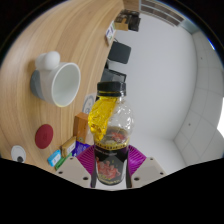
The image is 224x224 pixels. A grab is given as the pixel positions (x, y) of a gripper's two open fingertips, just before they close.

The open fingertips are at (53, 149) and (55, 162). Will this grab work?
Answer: Yes

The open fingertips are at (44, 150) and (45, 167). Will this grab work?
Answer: No

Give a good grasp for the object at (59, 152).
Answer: [[50, 152], [50, 168]]

